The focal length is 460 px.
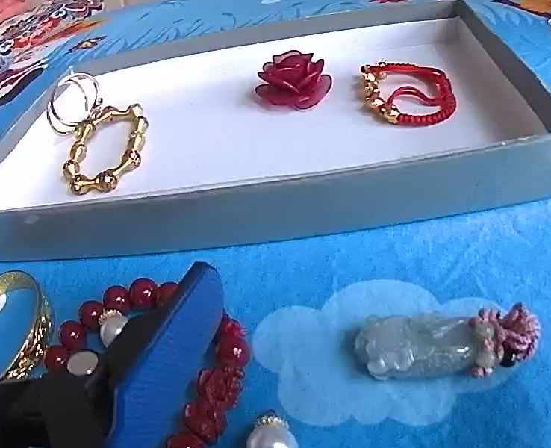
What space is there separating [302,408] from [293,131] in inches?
5.79

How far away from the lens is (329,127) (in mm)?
231

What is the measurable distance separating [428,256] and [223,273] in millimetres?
77

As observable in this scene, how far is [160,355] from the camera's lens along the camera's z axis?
0.09 metres

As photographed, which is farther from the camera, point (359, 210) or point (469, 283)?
point (359, 210)

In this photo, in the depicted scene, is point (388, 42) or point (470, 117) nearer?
point (470, 117)

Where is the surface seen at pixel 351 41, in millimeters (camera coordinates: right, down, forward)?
(47, -119, 283)

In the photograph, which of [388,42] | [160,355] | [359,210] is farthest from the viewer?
[388,42]

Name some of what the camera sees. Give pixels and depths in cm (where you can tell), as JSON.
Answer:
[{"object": "gold bangle", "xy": [5, 323]}, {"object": "red cord bracelet", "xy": [408, 95]}, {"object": "tray", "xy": [266, 204], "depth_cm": 16.7}, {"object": "jade carving", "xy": [423, 346], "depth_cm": 12.4}, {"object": "red bead bracelet", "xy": [207, 398]}, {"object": "gold chain", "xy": [106, 151]}]

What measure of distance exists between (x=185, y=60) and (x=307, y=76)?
0.11 meters

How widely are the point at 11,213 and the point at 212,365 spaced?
11.6cm

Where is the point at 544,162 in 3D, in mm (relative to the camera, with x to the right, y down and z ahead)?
(98, -21, 147)

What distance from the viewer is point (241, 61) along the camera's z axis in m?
0.30

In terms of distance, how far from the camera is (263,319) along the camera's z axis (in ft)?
0.52

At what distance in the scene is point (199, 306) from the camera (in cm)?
11.0

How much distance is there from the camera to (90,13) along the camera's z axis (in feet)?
2.52

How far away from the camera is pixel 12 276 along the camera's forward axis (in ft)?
0.63

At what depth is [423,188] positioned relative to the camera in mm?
158
